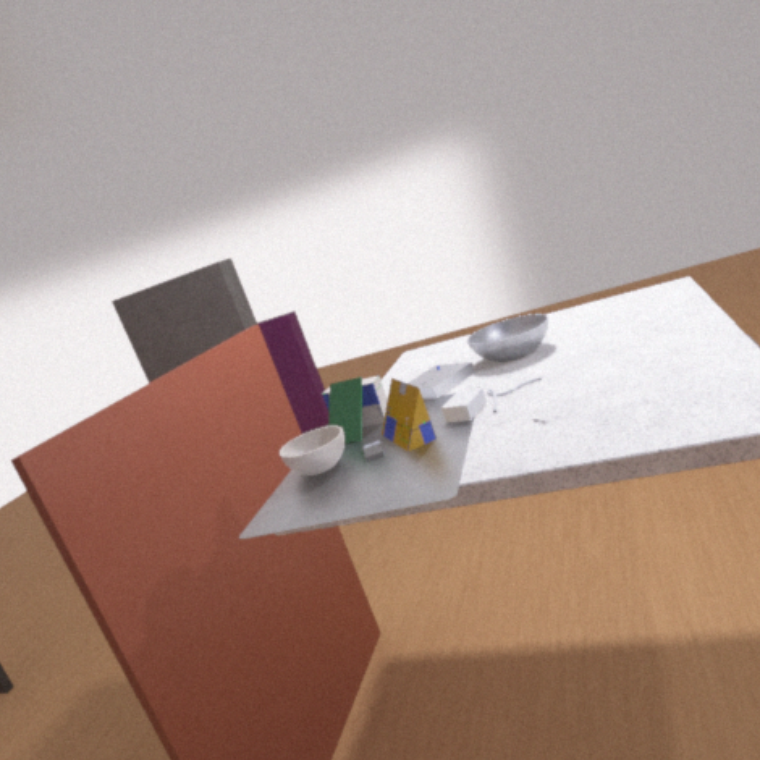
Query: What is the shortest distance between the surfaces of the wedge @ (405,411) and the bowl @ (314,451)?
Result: ~0.07 meters.
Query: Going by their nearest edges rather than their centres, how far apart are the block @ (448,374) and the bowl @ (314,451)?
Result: ~0.20 meters.
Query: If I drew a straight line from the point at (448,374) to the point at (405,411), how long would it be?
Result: ~0.22 meters.
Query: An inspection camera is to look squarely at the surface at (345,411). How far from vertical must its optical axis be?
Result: ~49°.
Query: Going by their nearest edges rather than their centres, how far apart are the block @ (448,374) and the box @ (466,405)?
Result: ~0.09 meters.
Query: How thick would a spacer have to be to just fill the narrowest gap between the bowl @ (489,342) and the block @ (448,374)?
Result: ~0.02 meters.
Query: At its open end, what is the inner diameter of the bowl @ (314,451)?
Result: ~0.10 meters.
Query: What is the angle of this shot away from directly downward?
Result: ~76°.
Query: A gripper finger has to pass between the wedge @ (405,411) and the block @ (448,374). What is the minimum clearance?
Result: ~0.10 meters.
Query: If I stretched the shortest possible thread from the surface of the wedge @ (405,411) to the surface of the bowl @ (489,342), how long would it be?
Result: ~0.21 meters.
